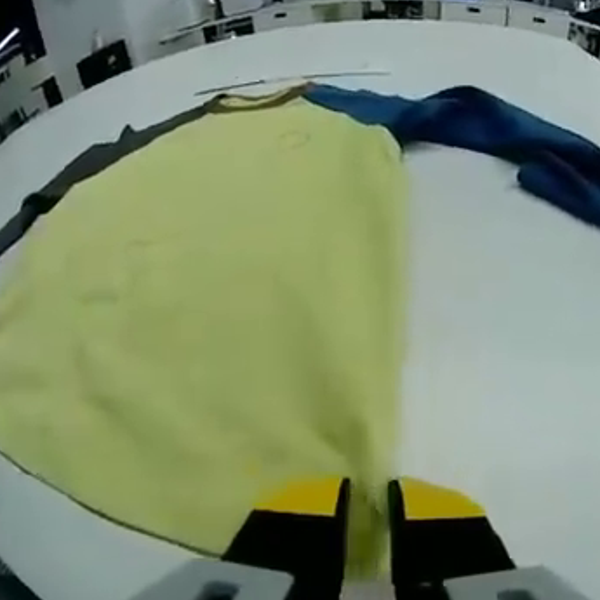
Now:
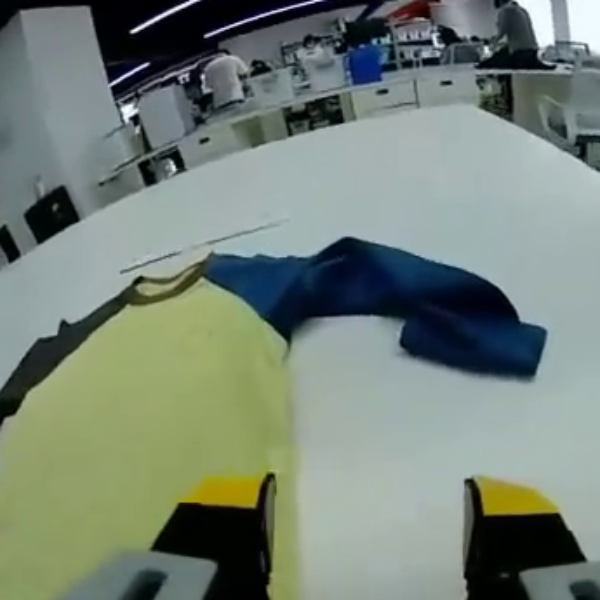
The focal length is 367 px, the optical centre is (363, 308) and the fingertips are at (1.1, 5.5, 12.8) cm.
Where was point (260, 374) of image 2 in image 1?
[370, 170]
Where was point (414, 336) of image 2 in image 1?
[532, 175]
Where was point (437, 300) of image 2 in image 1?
[557, 151]
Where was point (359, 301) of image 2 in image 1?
[475, 138]
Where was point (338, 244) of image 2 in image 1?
[454, 89]
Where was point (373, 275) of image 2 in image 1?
[491, 120]
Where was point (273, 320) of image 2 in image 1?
[388, 130]
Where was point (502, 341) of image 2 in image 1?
out of view
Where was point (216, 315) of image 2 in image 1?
[316, 125]
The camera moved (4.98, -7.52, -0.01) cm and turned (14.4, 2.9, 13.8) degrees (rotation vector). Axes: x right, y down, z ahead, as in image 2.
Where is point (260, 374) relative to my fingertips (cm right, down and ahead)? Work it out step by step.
Match in image 1: (370, 170)
Lens distortion: too large to triangulate
Depth by eye: about 24.8 cm
Right of the camera: about -7.2 cm
Down from the camera: about 4.6 cm
Offset = (right, down, depth) - fingertips = (-7.2, 4.6, 24.8) - (1.1, 5.5, 12.8) = (-8.3, -0.9, 12.0) cm
If I closed now, would that point be between the fingertips? no
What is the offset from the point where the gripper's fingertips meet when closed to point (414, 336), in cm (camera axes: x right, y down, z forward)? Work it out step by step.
Match in image 1: (532, 175)
Lens distortion: too large to triangulate
Depth by eye: about 24.3 cm
Right of the camera = (x - centre x) * depth / focal length = (414 - 363) * 24.3 / 367 = 3.4 cm
Down from the camera = (y - centre y) * depth / focal length = (336 - 308) * 24.3 / 367 = 1.9 cm
Offset = (right, down, depth) - fingertips = (3.4, 1.9, 24.3) - (1.1, 5.5, 12.8) = (2.3, -3.6, 11.5) cm
If I closed now, would that point be between the fingertips? no
